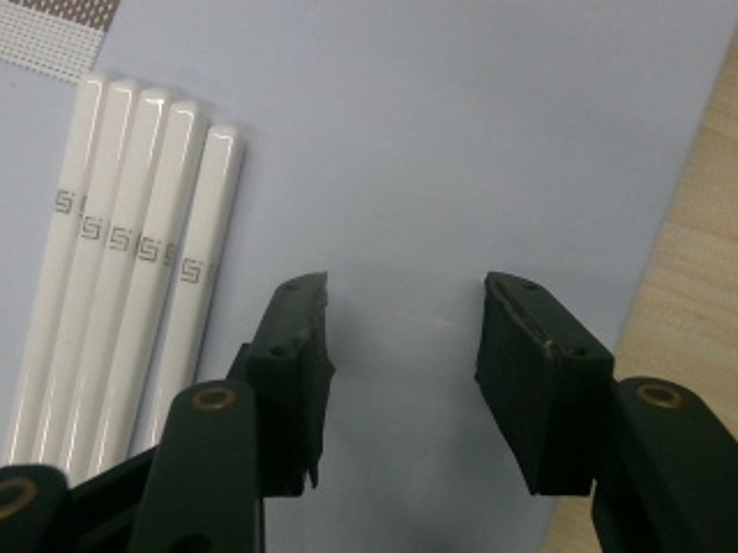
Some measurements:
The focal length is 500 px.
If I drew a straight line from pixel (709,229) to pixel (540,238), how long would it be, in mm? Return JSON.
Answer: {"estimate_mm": 50}
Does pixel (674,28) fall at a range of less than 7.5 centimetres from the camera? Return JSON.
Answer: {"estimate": false}
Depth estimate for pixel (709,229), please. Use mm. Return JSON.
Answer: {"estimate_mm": 127}
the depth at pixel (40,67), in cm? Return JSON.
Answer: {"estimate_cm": 12.3}
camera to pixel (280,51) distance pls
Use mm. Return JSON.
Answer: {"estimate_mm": 119}
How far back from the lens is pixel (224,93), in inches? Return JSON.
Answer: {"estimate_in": 4.7}
